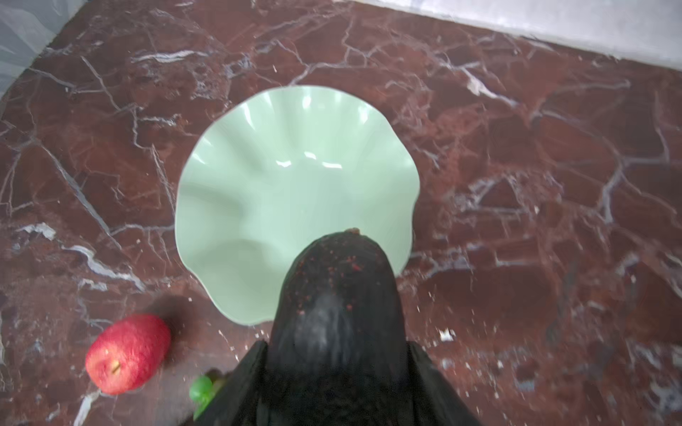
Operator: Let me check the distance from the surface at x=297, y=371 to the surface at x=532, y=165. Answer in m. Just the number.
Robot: 0.339
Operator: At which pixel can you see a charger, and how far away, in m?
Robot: Charger not found
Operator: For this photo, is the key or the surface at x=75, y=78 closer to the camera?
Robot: Not in view
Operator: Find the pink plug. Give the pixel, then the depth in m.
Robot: Not in view
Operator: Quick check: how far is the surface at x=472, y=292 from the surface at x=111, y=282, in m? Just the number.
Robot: 0.398
